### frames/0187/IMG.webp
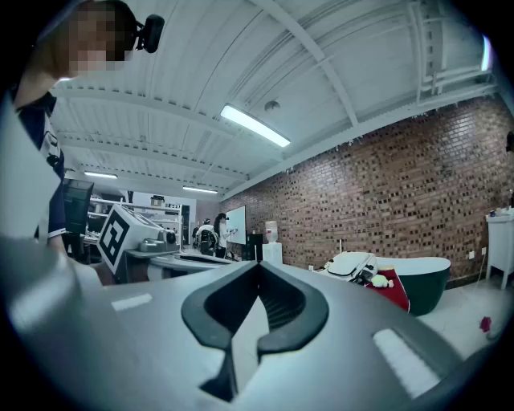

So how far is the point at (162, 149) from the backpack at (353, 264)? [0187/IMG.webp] About 3.63 m.
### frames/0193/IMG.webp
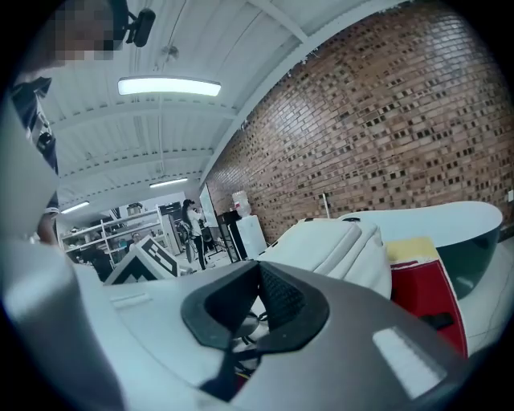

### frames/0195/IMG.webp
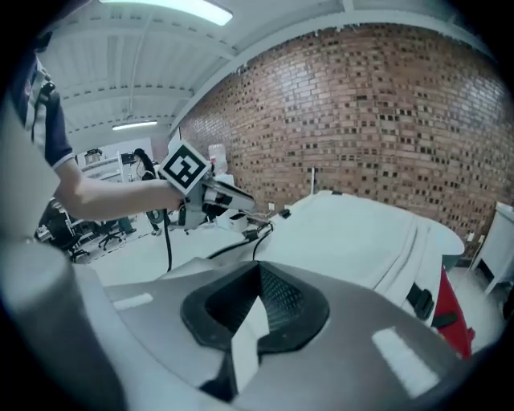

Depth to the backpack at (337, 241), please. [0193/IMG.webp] About 0.21 m.
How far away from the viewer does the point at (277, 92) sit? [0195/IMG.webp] About 1.07 m.
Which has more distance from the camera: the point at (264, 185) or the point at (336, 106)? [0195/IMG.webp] The point at (264, 185).
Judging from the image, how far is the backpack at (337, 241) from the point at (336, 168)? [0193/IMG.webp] About 1.12 m.
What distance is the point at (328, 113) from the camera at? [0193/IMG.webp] About 0.94 m.
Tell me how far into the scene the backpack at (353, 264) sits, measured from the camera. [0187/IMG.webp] About 0.65 m.
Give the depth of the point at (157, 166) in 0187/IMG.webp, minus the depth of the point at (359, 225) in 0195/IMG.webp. 2.61 m.
